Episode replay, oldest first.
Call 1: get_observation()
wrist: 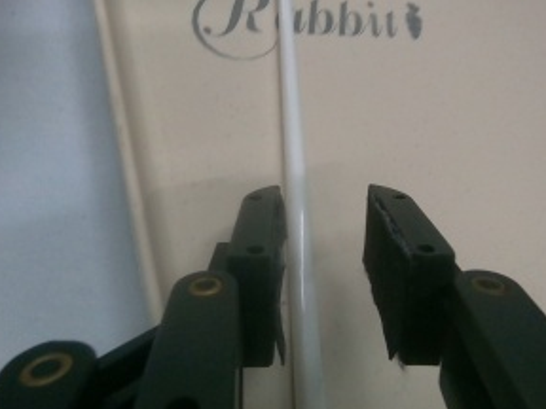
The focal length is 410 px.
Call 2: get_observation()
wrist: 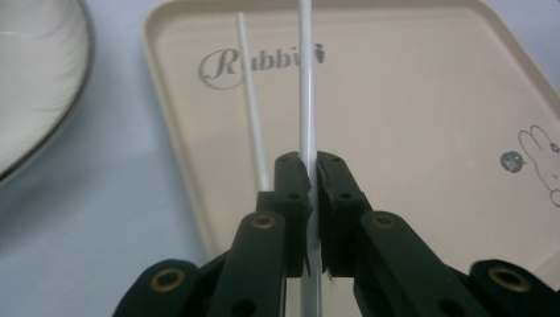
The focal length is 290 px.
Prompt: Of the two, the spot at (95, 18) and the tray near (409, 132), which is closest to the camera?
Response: the spot at (95, 18)

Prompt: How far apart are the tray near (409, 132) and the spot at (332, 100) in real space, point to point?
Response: 0.067 metres

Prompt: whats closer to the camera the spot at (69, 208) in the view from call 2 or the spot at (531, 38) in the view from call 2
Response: the spot at (69, 208) in the view from call 2

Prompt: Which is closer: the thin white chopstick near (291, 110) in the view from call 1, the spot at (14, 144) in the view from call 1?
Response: the spot at (14, 144) in the view from call 1

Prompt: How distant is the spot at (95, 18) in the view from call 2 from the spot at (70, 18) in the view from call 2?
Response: 0.036 metres

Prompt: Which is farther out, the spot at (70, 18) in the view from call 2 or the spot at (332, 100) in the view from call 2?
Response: the spot at (332, 100) in the view from call 2

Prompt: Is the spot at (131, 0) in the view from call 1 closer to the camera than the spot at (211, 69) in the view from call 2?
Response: yes

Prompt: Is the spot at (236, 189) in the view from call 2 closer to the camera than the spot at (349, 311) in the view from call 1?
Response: no

